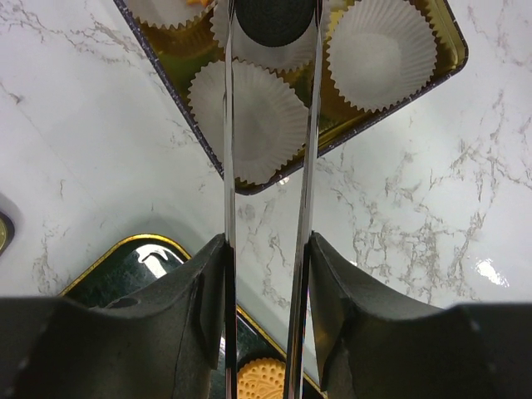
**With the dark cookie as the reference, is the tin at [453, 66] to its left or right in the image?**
right

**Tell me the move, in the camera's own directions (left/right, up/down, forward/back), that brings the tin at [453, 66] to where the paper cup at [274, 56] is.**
left by 11.3 centimetres, up by 0.4 centimetres, back by 0.3 centimetres

